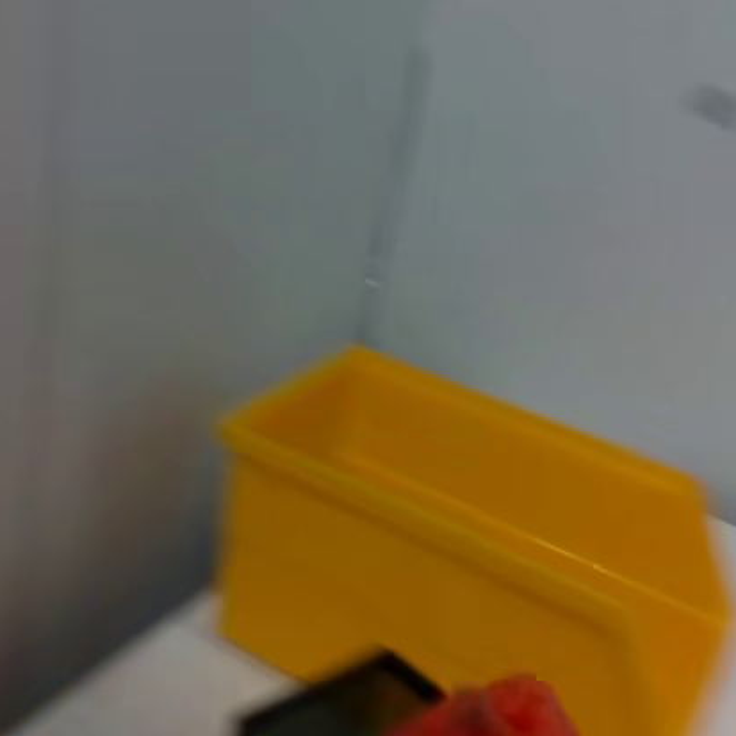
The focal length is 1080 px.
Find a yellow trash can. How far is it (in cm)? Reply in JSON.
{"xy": [466, 558], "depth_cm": 42.9}
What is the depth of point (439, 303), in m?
0.81
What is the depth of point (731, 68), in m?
0.68
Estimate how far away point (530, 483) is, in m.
0.54
